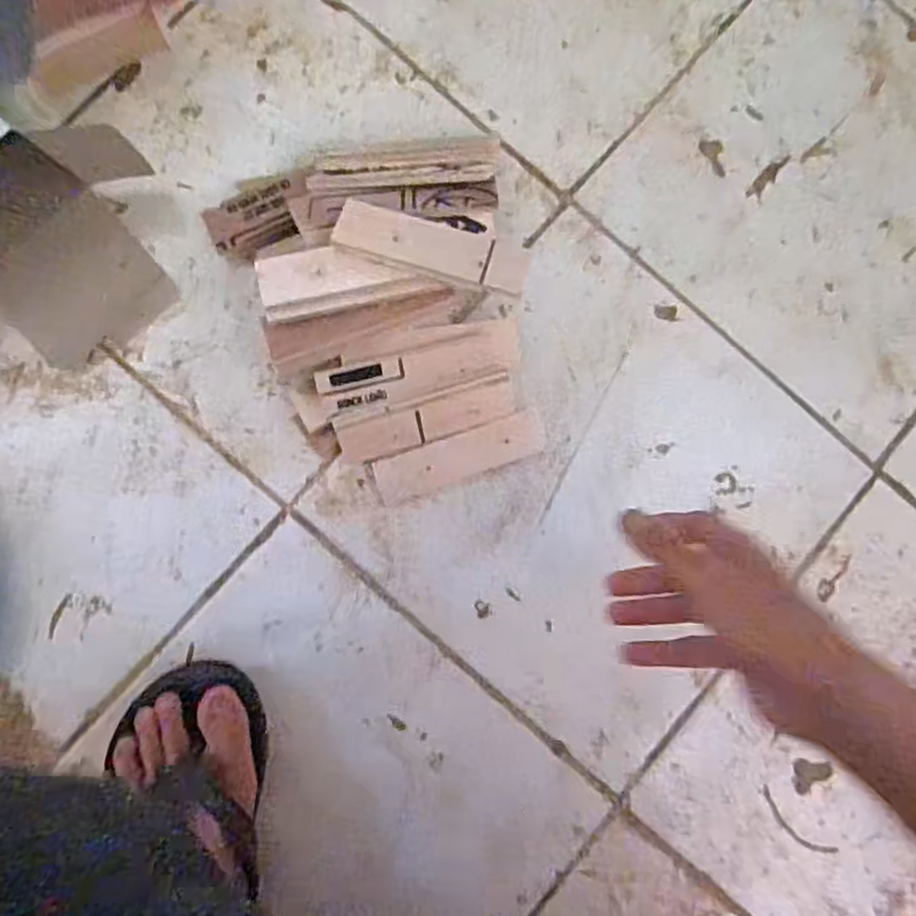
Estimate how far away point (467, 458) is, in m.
0.481
